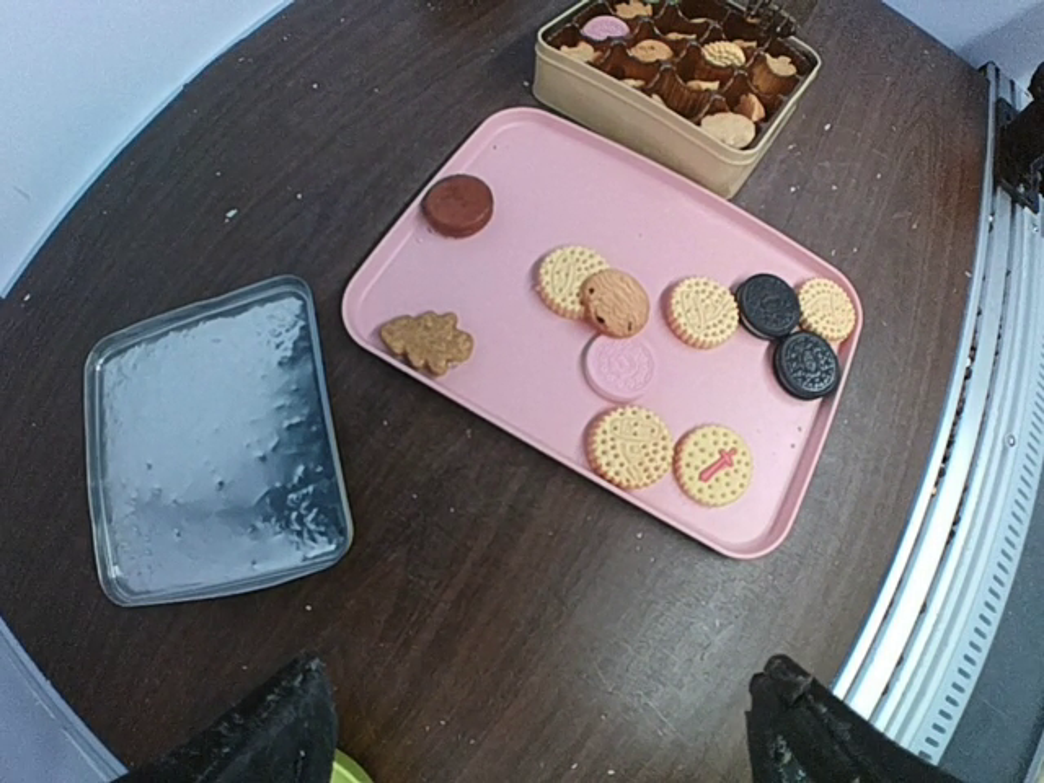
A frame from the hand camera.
Q: If the lid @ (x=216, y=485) and the tan cookie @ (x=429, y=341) swapped places, which way would the tan cookie have to move across the image, left or right?
A: left
Q: Which word wrongly describes where the tan cookie is relative to the lid, right or left?
A: left
Q: If only a small saucer is free to put one down on, which would fit on it more easily, the lid or the tan cookie?
A: the tan cookie
